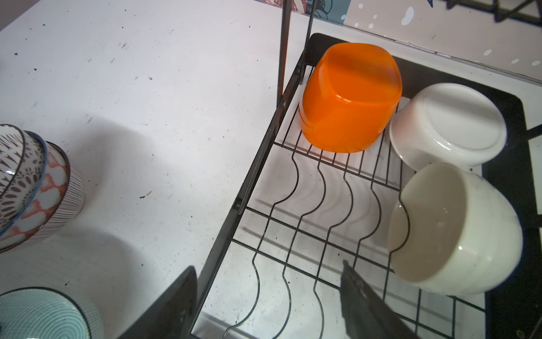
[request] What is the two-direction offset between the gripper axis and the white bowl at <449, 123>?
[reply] It needs 205 mm right and 32 mm up.
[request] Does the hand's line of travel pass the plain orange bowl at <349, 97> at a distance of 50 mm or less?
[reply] no
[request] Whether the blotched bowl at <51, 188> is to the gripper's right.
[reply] no
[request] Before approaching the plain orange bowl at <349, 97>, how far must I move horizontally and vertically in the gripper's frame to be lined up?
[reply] You'd move 83 mm right and 59 mm up.
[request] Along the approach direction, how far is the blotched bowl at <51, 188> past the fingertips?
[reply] Something like 96 mm.
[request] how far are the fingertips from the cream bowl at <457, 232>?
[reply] Distance is 149 mm.
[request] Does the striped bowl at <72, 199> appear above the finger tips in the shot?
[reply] Yes.
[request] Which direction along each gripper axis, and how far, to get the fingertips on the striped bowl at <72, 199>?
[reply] It's 214 mm left, 36 mm down and 111 mm forward in the gripper's frame.
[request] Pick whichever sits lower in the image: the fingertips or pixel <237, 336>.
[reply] In the image, pixel <237, 336> appears lower than the fingertips.
